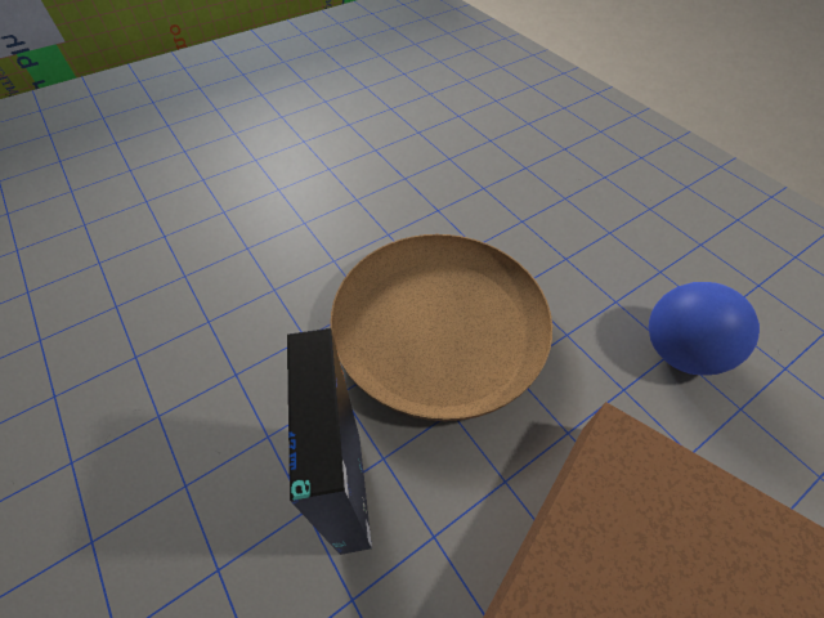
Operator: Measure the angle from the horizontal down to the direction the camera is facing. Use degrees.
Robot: Around 55°.
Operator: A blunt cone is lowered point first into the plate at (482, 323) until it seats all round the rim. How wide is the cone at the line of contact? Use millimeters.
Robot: Around 140 millimeters.
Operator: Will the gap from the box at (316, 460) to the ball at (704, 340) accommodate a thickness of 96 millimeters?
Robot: Yes.
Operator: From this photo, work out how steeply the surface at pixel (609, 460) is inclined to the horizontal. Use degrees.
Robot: Around 0°.
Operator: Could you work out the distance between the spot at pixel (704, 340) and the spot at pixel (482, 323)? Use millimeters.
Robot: Around 128 millimeters.
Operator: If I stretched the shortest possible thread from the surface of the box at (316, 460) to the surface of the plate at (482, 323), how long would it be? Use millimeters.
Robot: Around 19 millimeters.
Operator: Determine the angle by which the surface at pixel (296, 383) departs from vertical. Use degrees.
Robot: Around 89°.
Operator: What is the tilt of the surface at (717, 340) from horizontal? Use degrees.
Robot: Around 49°.
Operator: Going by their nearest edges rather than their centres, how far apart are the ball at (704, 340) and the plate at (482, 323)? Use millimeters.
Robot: Around 59 millimeters.
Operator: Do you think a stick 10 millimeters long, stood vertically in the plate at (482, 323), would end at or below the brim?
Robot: Yes.
